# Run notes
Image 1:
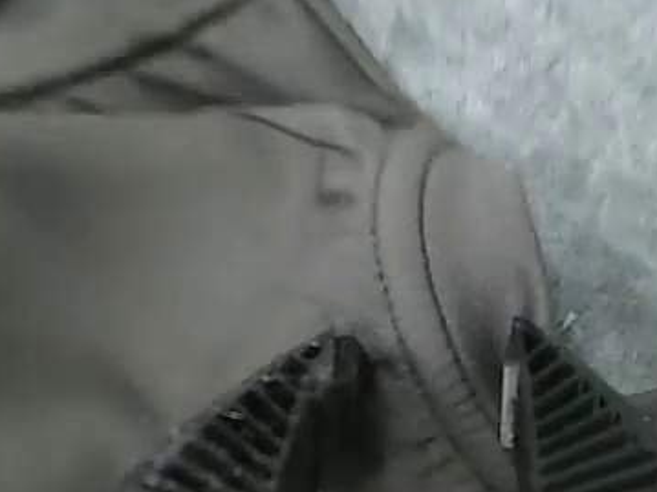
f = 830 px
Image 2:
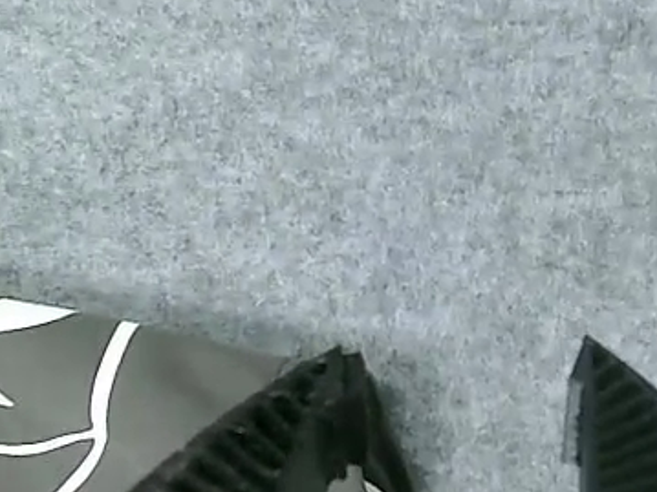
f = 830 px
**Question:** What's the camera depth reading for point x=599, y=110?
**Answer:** 23.8 cm

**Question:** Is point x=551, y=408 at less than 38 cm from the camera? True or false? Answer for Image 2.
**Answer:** true

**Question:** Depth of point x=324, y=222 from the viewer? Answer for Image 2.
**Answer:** 25.4 cm

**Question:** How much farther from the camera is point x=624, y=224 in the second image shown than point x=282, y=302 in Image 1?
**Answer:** 8.4 cm

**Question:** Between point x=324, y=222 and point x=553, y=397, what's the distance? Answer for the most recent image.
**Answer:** 8.6 cm

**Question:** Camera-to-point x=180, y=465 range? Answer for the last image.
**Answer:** 10.4 cm

